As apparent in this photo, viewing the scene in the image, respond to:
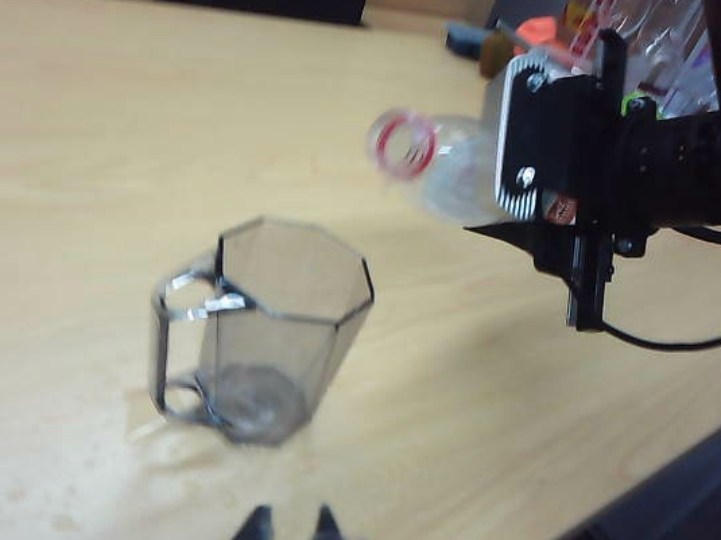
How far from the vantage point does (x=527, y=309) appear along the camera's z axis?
53.4 centimetres

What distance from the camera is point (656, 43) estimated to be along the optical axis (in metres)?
1.14

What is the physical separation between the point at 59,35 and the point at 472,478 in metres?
0.62

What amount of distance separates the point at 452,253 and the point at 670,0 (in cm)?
86.3

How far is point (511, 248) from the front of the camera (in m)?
0.61

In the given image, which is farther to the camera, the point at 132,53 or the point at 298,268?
the point at 132,53

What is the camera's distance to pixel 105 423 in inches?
12.47

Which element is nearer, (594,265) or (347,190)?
(594,265)

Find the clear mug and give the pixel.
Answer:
[274,323]

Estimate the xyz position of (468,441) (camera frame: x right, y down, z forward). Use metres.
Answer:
(0.069, 0.109, 0.388)

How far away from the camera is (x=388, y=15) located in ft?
6.44

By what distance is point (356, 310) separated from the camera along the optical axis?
0.29 metres

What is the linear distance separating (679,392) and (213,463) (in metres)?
0.39

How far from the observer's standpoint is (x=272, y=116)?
677 mm

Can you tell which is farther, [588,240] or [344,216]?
[344,216]

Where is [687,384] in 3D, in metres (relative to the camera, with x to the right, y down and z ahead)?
(0.276, 0.097, 0.519)

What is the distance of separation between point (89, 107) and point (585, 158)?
450mm

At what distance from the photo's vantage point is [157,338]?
0.28 metres
